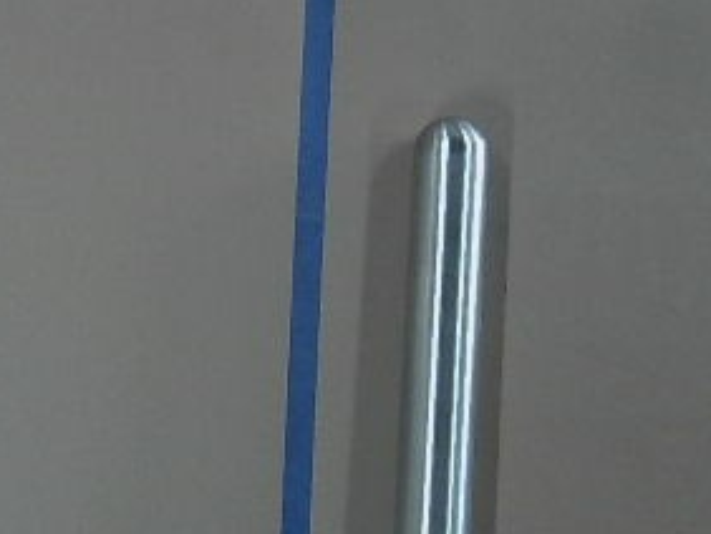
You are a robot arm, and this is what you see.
(1) Let me know the depth of the point at (311, 429).
a: 28.4cm b: 20.2cm c: 39.8cm
Solution: c
(2) I want to know how far the point at (351, 71) is from the camera.
a: 57.3cm b: 26.7cm c: 39.1cm
Solution: c
(3) Give the depth of the point at (510, 268) relative to the camera.
a: 40.4cm b: 28.0cm
Solution: a
